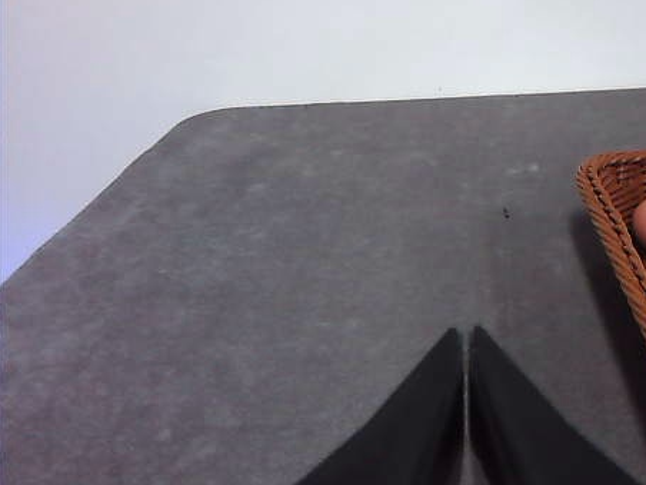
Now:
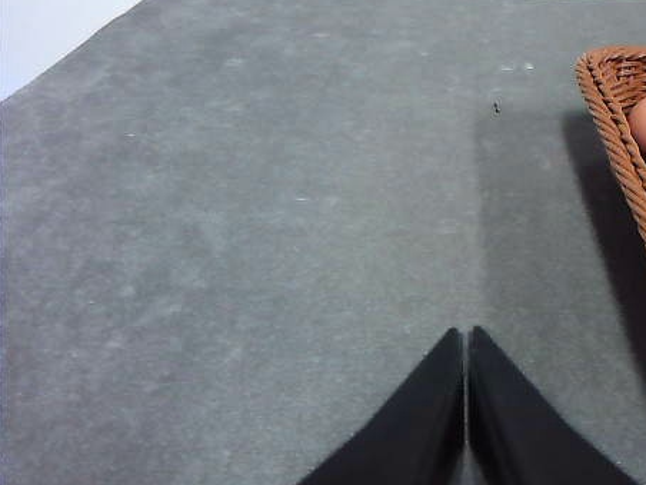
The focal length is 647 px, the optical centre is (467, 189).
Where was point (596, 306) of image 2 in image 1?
[616, 418]
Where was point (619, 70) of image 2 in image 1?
[618, 174]
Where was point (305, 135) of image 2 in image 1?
[325, 257]
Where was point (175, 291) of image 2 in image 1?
[209, 431]
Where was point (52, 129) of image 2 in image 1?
[88, 271]
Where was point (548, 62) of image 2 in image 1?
[552, 162]
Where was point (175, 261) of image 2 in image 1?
[208, 399]
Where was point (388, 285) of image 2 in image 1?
hidden
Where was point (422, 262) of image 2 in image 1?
hidden
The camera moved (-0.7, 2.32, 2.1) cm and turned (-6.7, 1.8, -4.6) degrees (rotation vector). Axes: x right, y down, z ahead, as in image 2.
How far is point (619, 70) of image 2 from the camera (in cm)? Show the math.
In image 1: (618, 174)
Lens distortion: small
Without the rotation = (618, 174) rotated by (6.7, -1.8, 4.6) degrees = (602, 110)
Shift in y = 110 − 70 = 40 px
Pixels from centre = 110 − 189 = -79 px
Depth = (focal length × move down − pixels from centre × move ahead) / shift = (647 × 2.32 − (-79) × 2.1) / 40 = (1501.04 − (-165.9)) / 40 = 1666.94 / 40 = 41.7 cm
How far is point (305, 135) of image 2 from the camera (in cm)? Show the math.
In image 1: (325, 257)
Lens distortion: small
Without the rotation = (325, 257) rotated by (6.7, -1.8, 4.6) degrees = (302, 169)
Shift in y = 169 − 135 = 34 px
Pixels from centre = 169 − 189 = -20 px
Depth = (focal length × move down − pixels from centre × move ahead) / shift = (647 × 2.32 − (-20) × 2.1) / 34 = (1501.04 − (-42)) / 34 = 1543.04 / 34 = 45.4 cm
